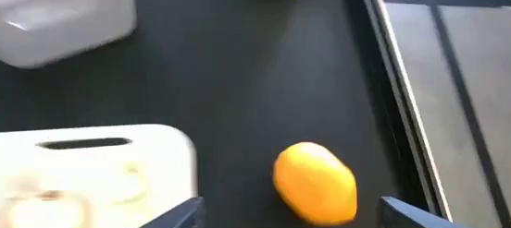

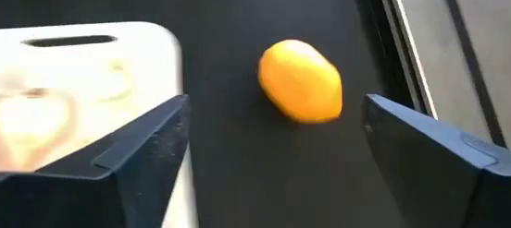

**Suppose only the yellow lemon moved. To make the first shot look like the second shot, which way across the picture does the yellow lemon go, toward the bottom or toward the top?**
toward the top

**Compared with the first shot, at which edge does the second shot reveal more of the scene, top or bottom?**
bottom

